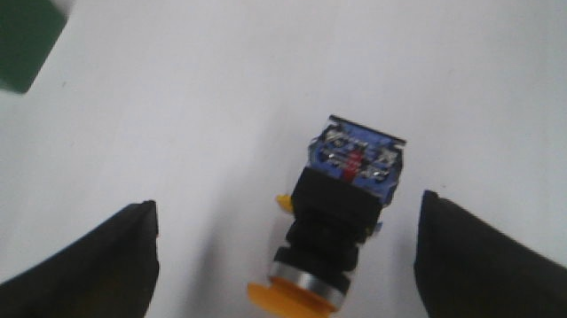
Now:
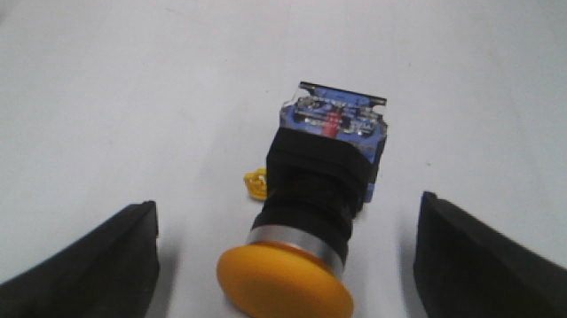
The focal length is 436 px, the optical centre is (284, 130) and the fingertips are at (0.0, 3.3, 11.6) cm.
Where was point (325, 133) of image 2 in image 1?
[343, 177]
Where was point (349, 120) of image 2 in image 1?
[367, 163]
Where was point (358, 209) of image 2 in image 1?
[368, 235]
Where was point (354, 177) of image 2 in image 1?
[362, 220]
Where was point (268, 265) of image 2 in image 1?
[277, 310]
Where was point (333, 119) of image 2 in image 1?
[353, 161]
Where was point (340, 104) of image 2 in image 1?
[362, 143]
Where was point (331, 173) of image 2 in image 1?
[342, 218]
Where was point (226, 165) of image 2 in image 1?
[265, 172]
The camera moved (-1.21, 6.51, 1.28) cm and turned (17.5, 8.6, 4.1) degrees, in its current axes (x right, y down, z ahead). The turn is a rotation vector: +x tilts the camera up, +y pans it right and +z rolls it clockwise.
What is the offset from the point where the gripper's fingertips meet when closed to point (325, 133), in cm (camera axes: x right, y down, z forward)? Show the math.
Match in image 1: (343, 177)
Lens distortion: small
With the camera's turn undone = (343, 177) rotated by (-17.5, -8.6, -4.1) degrees = (287, 317)
Shift in y = 317 - 133 = 184 px
Pixels from centre = 317 - 130 = 187 px
Depth = (focal length · move down - pixels from centre · move ahead) / shift = (436 · 6.51 - 187 · 1.28) / 184 = (2838.36 - 239.36) / 184 = 2599 / 184 = 14.1 cm
Right of the camera = (x - centre x) · depth / focal length = (325 - 284) · 14.1 / 436 = 1.3 cm
Down from the camera = (y - centre y) · depth / focal length = (133 - 130) · 14.1 / 436 = 0.1 cm
From the fingertips = (right, down, depth) - fingertips = (1.3, 0.1, 14.1) - (0.0, 3.3, 11.6) = (1.3, -3.2, 2.5) cm
If I closed now, would that point be between the fingertips? no
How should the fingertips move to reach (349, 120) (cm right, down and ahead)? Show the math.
Match in image 1: (367, 163)
Lens distortion: small
With the camera's turn undone = (367, 163) rotated by (-17.5, -8.6, -4.1) degrees = (311, 299)
Shift in y = 299 - 120 = 179 px
Pixels from centre = 299 - 130 = 169 px
Depth = (focal length · move down - pixels from centre · move ahead) / shift = (436 · 6.51 - 169 · 1.28) / 179 = (2838.36 - 216.32) / 179 = 2622.04 / 179 = 14.6 cm
Right of the camera = (x - centre x) · depth / focal length = (349 - 284) · 14.6 / 436 = 2.2 cm
Down from the camera = (y - centre y) · depth / focal length = (120 - 130) · 14.6 / 436 = -0.3 cm
From the fingertips = (right, down, depth) - fingertips = (2.2, -0.3, 14.6) - (0.0, 3.3, 11.6) = (2.2, -3.6, 3.0) cm
If I closed now, would that point be between the fingertips? no
